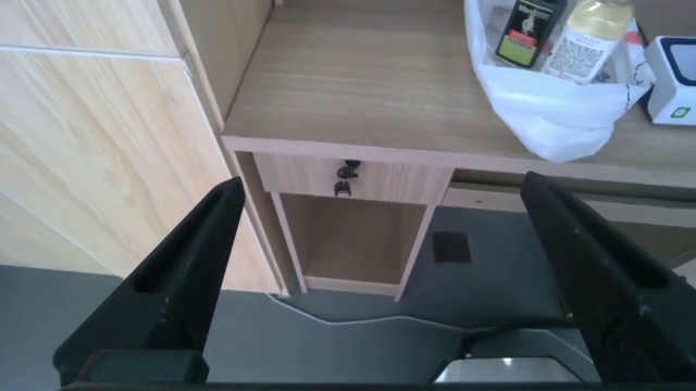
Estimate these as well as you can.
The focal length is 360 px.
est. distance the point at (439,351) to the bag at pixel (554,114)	78.8 cm
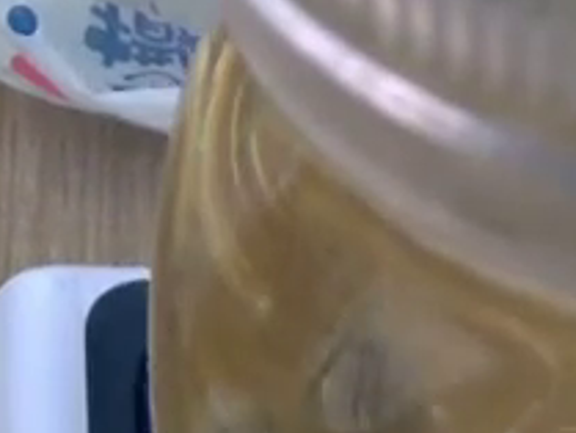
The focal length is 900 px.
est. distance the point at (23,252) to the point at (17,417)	7.5 cm
